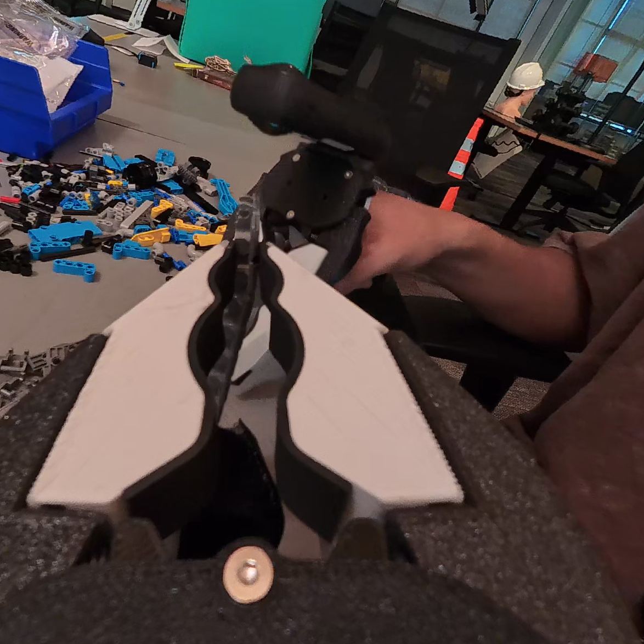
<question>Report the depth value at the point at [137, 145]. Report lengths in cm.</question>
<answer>57.6 centimetres</answer>
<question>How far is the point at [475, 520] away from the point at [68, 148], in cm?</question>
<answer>58.8 centimetres</answer>
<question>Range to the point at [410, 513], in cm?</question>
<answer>6.7 centimetres</answer>
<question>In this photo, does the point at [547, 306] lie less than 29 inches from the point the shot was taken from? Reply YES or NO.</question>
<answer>YES</answer>
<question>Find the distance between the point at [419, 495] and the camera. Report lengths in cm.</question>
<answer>6.9 centimetres</answer>
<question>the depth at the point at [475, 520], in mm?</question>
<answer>68 millimetres</answer>
